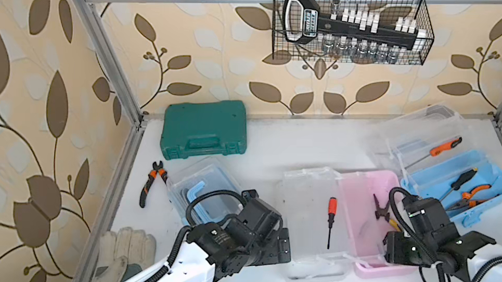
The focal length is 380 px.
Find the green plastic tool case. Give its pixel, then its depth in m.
(192, 129), 1.158 m
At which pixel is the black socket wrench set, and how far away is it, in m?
(349, 34), 0.867 m
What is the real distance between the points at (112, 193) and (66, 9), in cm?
49.9
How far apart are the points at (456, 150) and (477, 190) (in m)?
0.122
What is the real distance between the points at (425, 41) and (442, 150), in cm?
31.6
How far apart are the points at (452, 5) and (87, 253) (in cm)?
113.0
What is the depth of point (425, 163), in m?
1.019
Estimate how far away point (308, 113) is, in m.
1.255
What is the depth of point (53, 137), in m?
0.866
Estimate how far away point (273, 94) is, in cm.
120.0
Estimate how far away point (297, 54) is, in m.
1.101
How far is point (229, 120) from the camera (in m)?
1.178
